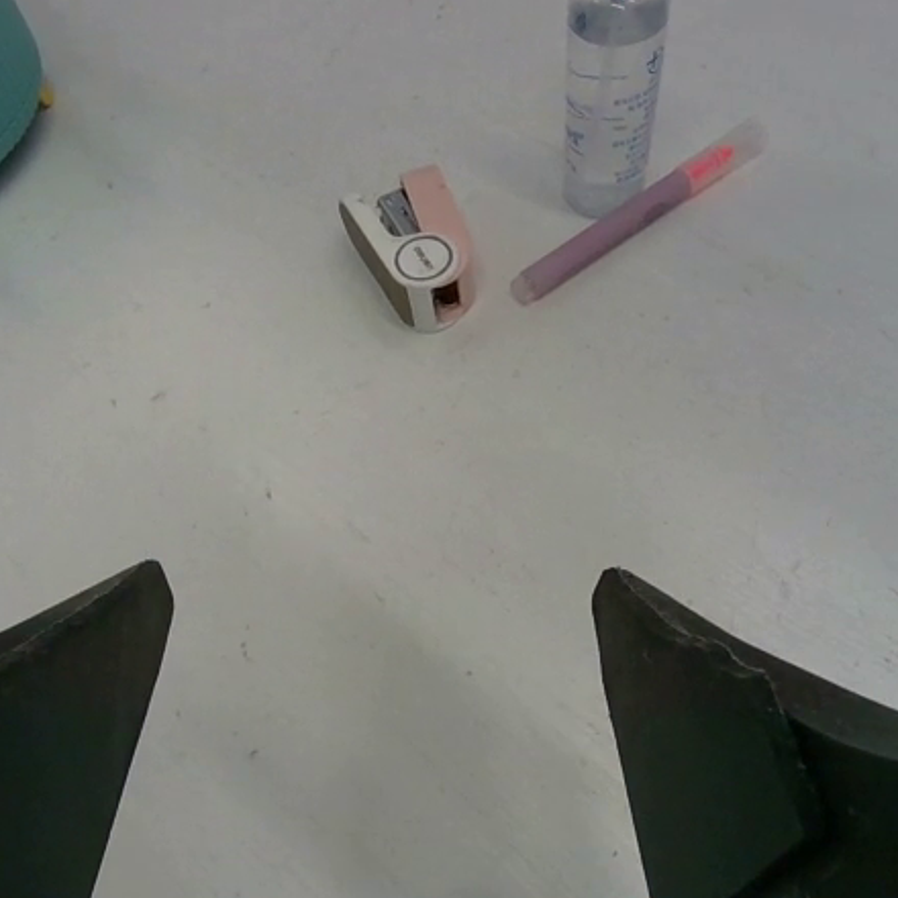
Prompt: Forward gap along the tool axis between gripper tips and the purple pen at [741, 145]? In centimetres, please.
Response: 22.8 cm.

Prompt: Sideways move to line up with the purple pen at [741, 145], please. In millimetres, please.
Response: Right by 136 mm.

